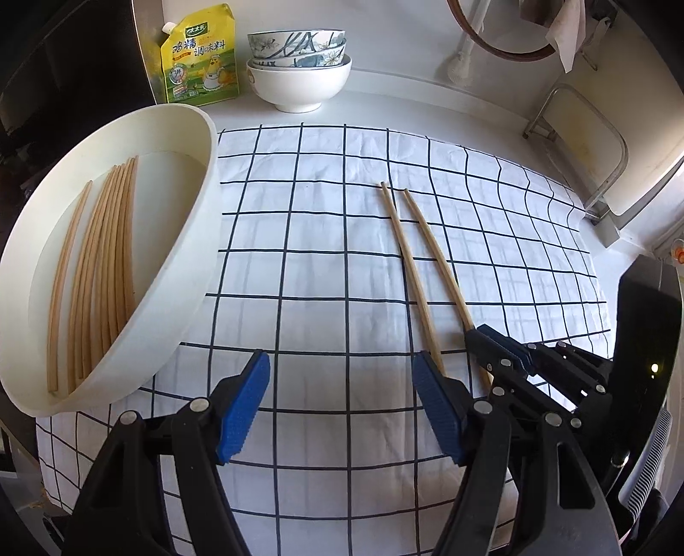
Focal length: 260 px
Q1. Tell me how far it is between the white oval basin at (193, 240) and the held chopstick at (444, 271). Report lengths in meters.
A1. about 0.184 meters

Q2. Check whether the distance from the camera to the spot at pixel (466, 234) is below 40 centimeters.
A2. yes

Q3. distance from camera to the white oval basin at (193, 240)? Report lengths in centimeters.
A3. about 11.6 centimeters

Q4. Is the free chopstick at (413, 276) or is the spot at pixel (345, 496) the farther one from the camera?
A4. the free chopstick at (413, 276)

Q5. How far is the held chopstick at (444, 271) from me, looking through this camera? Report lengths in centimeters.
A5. about 20.5 centimeters

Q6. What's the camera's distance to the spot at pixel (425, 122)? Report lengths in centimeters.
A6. about 32.0 centimeters

